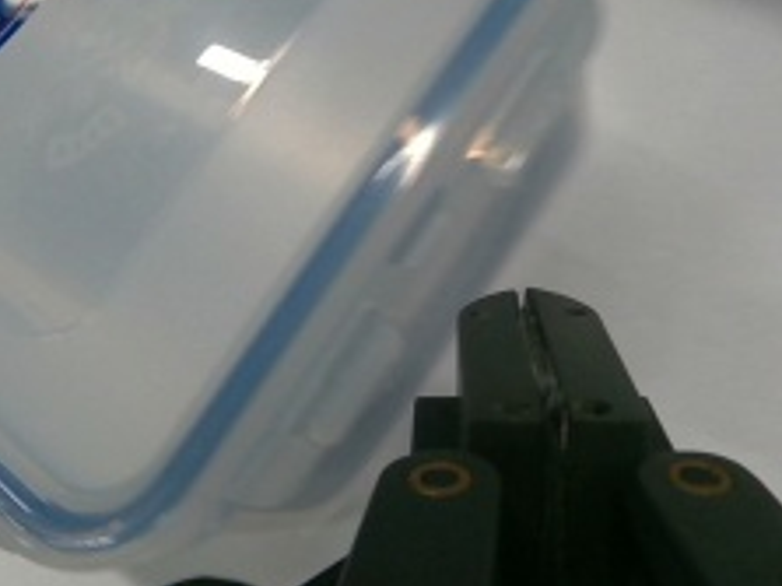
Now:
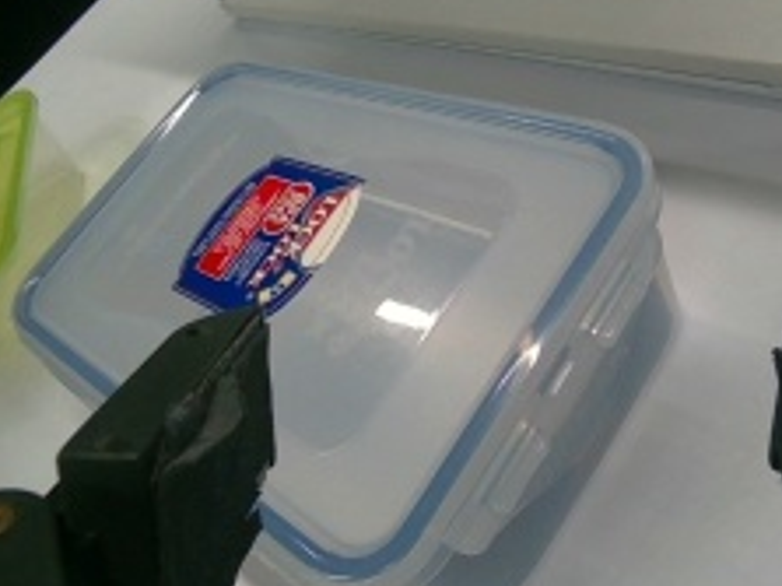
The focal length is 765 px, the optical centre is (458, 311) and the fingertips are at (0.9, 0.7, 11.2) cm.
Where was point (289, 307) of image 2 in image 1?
out of view
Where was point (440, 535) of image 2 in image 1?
[224, 485]
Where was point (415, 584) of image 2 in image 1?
[187, 547]
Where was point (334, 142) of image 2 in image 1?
out of view
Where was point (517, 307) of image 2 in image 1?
[367, 111]
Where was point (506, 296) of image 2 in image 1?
[351, 90]
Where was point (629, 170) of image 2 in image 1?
out of view
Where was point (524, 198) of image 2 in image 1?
out of view
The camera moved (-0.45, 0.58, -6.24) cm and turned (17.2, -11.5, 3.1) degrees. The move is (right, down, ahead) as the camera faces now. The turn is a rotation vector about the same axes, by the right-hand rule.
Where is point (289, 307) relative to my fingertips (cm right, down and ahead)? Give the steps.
Same point in image 1: out of view, so can't triangulate
Depth by eye ~ 19.3 cm
Right of the camera = (x - centre x) * depth / focal length = (289 - 458) * 19.3 / 765 = -4.3 cm
Down from the camera = (y - centre y) * depth / focal length = (307 - 311) * 19.3 / 765 = -0.1 cm
From the fingertips = (right, down, depth) - fingertips = (-4.3, -0.1, 19.3) - (0.9, 0.7, 11.2) = (-5.2, -0.8, 8.1) cm
Between the fingers? no
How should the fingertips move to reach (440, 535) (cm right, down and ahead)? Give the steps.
Same point in image 1: (224, 485)
Lens distortion: small
Without the rotation = (224, 485) rotated by (-17.2, 11.5, -3.1) degrees = (384, 750)
Disparity in y = 750 - 535 = 215 px
Pixels from centre = 750 - 311 = 439 px
Depth = (focal length * move down - pixels from centre * move ahead) / disparity = (765 * 0.58 - 439 * (-6.24)) / 215 = (443.7 - (-2739.36)) / 215 = 3183.06 / 215 = 14.8 cm
Right of the camera = (x - centre x) * depth / focal length = (440 - 458) * 14.8 / 765 = -0.3 cm
Down from the camera = (y - centre y) * depth / focal length = (535 - 311) * 14.8 / 765 = 4.3 cm
From the fingertips = (right, down, depth) - fingertips = (-0.3, 4.3, 14.8) - (0.9, 0.7, 11.2) = (-1.2, 3.6, 3.6) cm
Between the fingers? no
